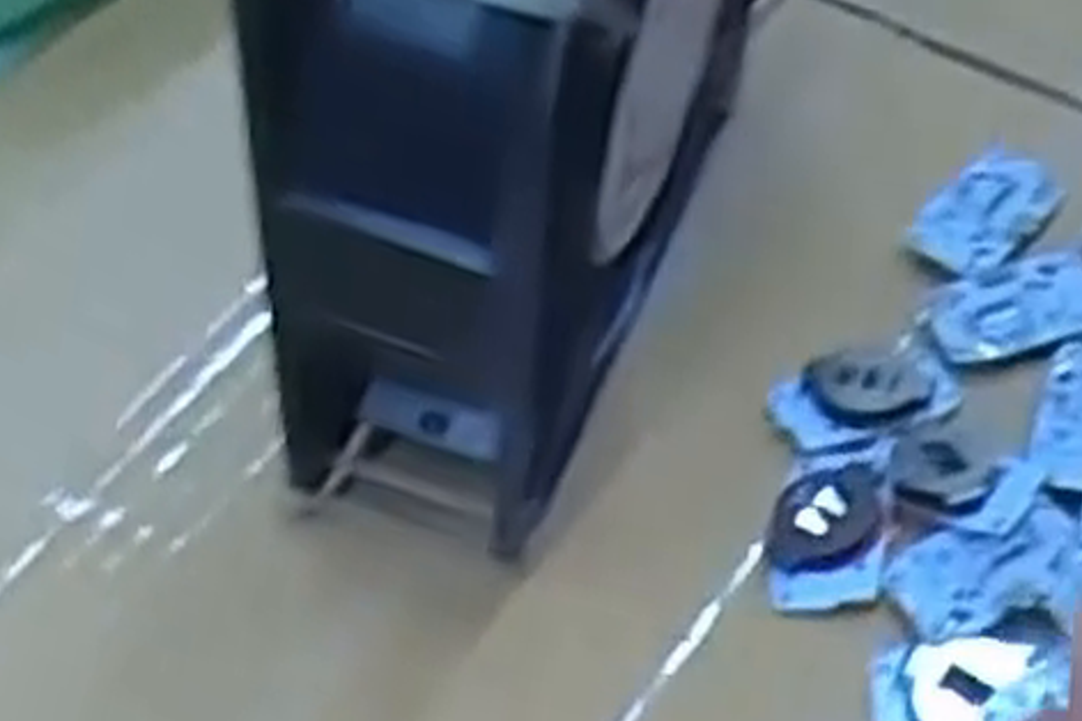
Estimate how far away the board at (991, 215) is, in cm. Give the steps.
Edges: (923, 271), (1043, 166)
Actual size ~ 2.8 cm
Size in pixels = sqrt((1043 - 923)**2 + (271 - 166)**2) = 159 px
Focal length ~ 1800 px
Depth = focal length * actual size / size in pixels = 1800 * 2.8 / 159 = 31.7 cm
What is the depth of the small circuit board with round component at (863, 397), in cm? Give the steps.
Edges: (769, 421), (946, 368)
Actual size ~ 3.0 cm
Size in pixels = sqrt((946 - 769)**2 + (421 - 368)**2) = 185 px
Depth = focal length * actual size / size in pixels = 1800 * 3.0 / 185 = 29.2 cm
